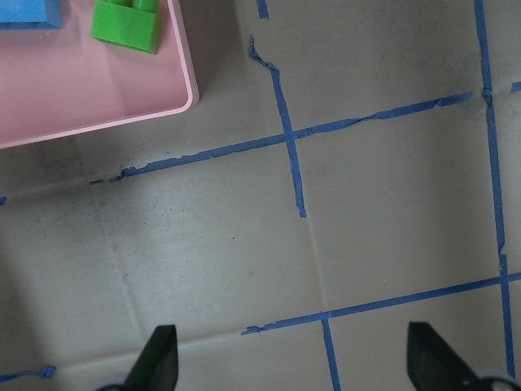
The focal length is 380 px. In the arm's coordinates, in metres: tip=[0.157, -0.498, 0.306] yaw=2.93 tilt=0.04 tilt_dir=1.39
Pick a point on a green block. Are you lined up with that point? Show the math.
Green block: at (126, 25)
Spot straight below the gripper: (273, 208)
Error right in the image: about -0.149 m
Error up in the image: about 0.203 m
Image right, in the arm's axes = (cos(yaw), sin(yaw)) = (cos(2.93), sin(2.93)) = (-0.978, 0.210)
Image up, in the arm's axes = (-sin(yaw), cos(yaw)) = (-0.210, -0.978)
Move = error right * image right + error up * image up = -0.149 * (-0.978, 0.210) + 0.203 * (-0.210, -0.978) = (0.103, -0.230) m
New position = tip + move = (0.157, -0.498) + (0.103, -0.230) = (0.260, -0.728) m
Length of the move = sqrt(0.103^2 + (-0.230)^2) = 0.252 m
Lined up (within 0.02 m)? 0.252 >= 0.02, so no
